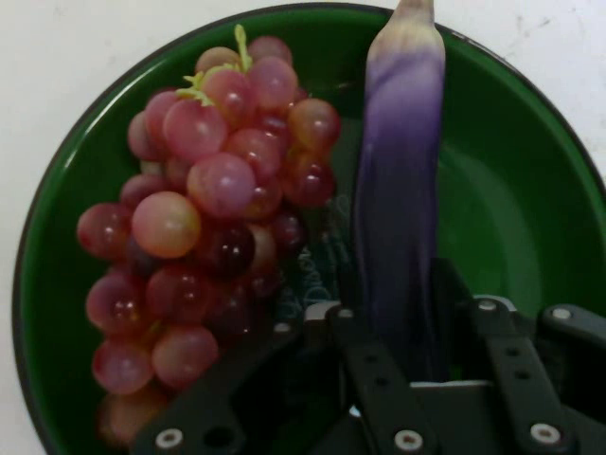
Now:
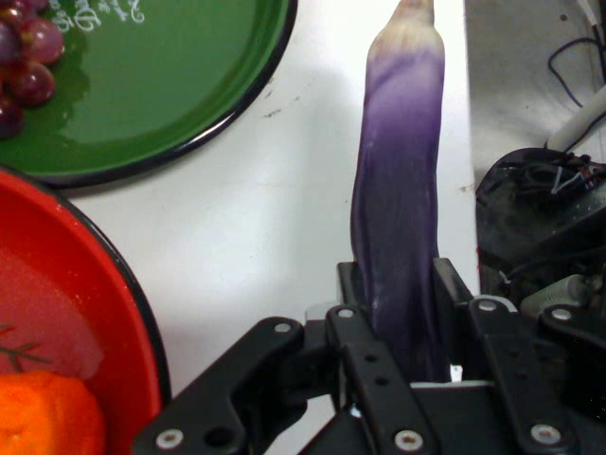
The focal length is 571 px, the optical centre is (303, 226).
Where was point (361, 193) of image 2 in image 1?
moved
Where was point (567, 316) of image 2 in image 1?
on the gripper
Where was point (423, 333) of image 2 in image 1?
moved
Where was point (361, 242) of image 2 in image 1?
moved
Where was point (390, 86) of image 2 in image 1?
moved
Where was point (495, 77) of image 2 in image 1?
out of view
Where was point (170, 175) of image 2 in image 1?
out of view
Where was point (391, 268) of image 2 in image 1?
moved
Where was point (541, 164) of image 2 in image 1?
out of view
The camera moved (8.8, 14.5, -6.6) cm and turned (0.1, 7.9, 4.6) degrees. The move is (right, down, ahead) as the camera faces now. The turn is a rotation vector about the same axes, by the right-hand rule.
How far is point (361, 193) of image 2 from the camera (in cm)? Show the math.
In image 1: it moved, so can't triangulate
Estimated depth ~ 19.1 cm
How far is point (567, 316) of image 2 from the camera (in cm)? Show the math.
In image 1: it moves with the camera, so can't triangulate
Estimated depth ~ 15.0 cm
